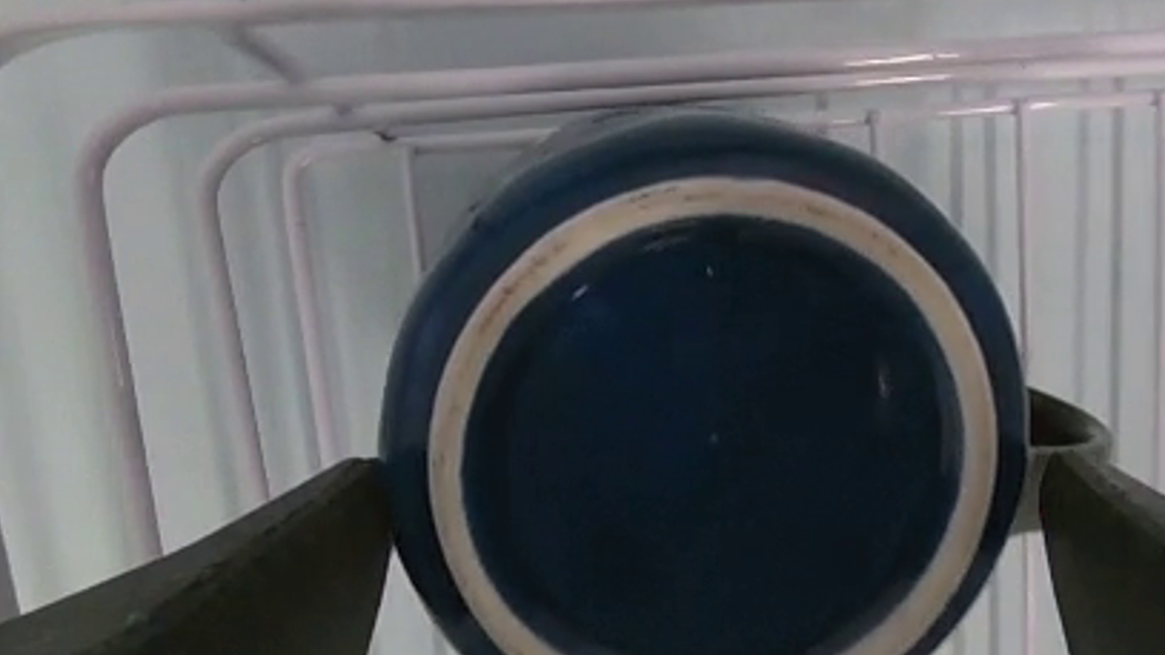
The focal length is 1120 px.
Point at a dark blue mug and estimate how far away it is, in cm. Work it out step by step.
Position in the image: (702, 419)
Opposite edges: (418, 292), (986, 576)
Apparent size = √((986 - 418)² + (576 - 292)²) = 635 px
Physical size ≈ 8.0 cm
Distance = focal length · physical size / apparent size = 1120 · 8.0 / 635 = 14.1 cm
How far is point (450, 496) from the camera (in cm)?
13.3
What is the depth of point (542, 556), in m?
0.137
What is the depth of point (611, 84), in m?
0.224
